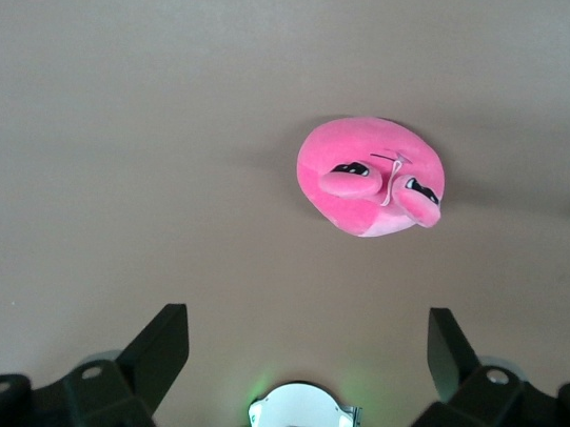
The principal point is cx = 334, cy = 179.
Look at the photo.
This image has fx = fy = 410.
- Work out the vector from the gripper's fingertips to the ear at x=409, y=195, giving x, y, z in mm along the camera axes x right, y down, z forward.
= (85, -46, 242)
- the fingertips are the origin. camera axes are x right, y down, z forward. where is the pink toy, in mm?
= (50, -62, 236)
